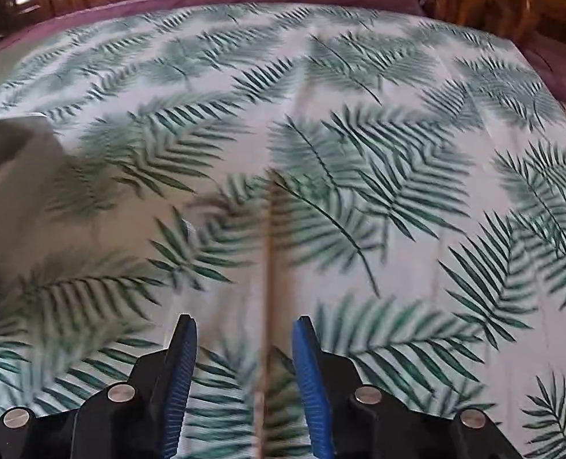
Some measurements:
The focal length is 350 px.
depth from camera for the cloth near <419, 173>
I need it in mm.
About 272 millimetres
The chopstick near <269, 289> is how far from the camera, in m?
About 0.215 metres
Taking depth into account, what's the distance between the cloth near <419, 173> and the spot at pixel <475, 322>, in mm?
About 128 millimetres
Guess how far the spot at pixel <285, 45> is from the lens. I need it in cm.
About 42.3 centimetres
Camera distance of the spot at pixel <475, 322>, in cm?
About 19.5 centimetres
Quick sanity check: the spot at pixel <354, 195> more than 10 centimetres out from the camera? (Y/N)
Y
